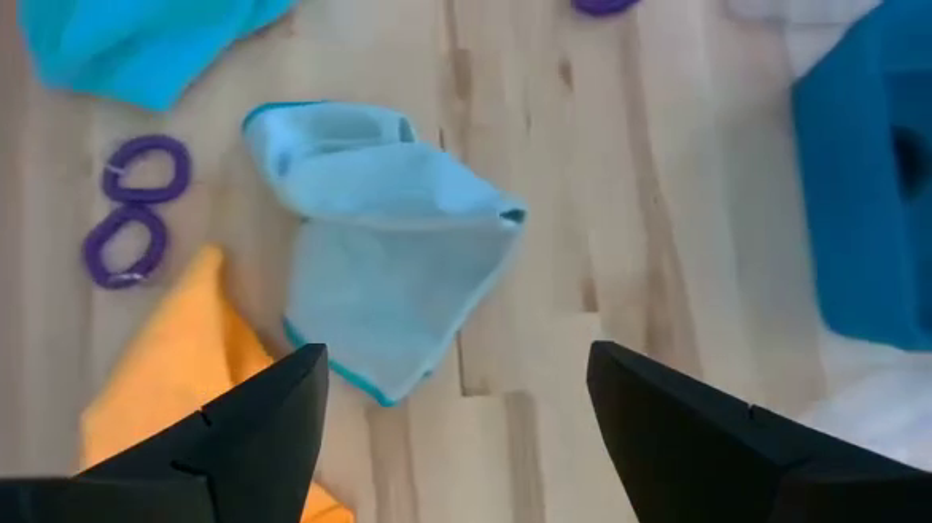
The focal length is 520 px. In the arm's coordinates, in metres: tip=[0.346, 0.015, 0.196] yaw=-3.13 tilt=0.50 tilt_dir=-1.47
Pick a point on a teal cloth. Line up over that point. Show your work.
Teal cloth: at (124, 50)
Where the gripper would land: (455, 360)
Offset right in the picture ≈ -0.193 m
Offset up in the picture ≈ 0.178 m
Picture right, in the arm's axes = (cos(yaw), sin(yaw)) = (cos(-3.13), sin(-3.13)) = (-1.000, -0.012)
Picture up, in the arm's axes = (-sin(yaw), cos(yaw)) = (0.012, -1.000)
Move = offset right * picture right + offset up * picture up = -0.193 * (-1.000, -0.012) + 0.178 * (0.012, -1.000) = (0.195, -0.176) m
Target = tip + move = (0.346, 0.015) + (0.195, -0.176) = (0.541, -0.161) m
Length of the move = sqrt(0.195^2 + (-0.176)^2) = 0.263 m
Lined up already (within 0.02 m)? 0.263 >= 0.02, so no
